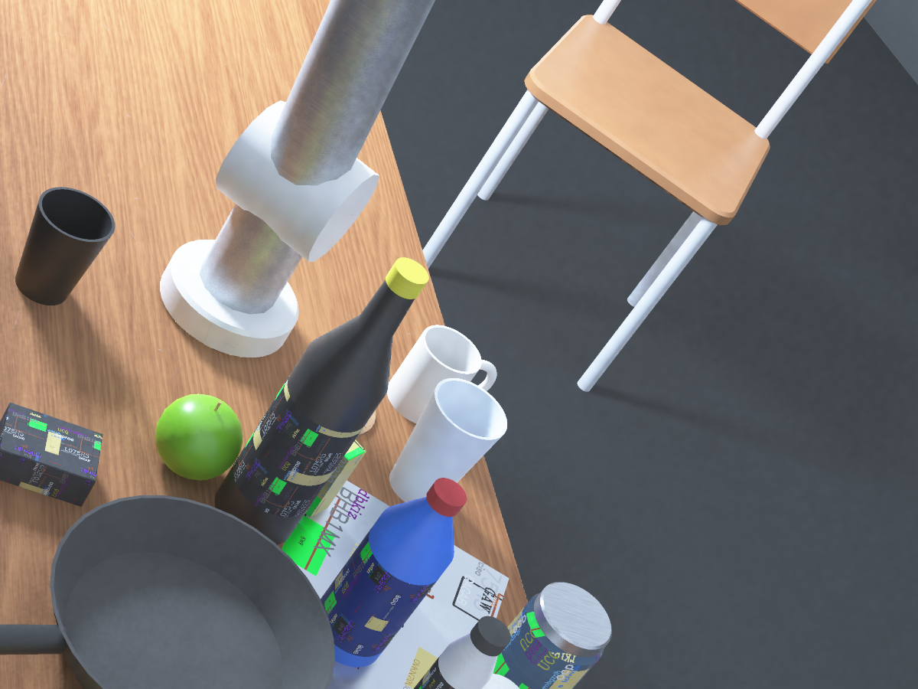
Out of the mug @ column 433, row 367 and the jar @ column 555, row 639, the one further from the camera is the mug.
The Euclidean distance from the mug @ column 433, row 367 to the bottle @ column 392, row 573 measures 35 cm.
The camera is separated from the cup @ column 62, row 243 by 157 cm.
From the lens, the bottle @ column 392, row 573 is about 142 cm away.
